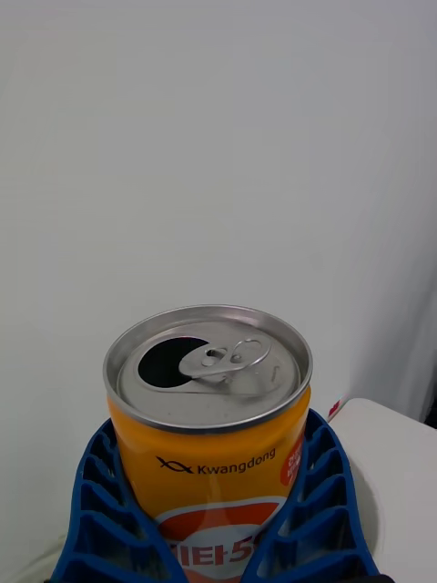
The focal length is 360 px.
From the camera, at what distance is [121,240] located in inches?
10.99

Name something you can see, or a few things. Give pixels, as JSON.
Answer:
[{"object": "can", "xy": [209, 428]}]

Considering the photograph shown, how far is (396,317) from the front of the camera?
800mm

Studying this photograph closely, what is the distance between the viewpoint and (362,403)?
0.772m

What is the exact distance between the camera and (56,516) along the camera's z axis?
0.295 meters

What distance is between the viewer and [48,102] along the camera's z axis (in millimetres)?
214

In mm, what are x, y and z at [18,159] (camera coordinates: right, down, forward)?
(-120, -81, 215)

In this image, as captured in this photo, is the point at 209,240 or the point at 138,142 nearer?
the point at 138,142

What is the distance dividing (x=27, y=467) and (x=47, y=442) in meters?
0.021

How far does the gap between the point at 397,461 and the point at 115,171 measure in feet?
2.188

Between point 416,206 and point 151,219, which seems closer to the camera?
point 151,219

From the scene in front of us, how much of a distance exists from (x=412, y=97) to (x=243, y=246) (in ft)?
1.373

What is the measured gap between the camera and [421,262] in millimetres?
836

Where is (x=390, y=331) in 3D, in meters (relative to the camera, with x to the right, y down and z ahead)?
(0.385, 0.084, 0.793)

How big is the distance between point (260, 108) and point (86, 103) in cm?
17.9

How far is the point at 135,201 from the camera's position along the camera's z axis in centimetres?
27.8

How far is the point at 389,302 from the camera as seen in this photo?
73.8cm
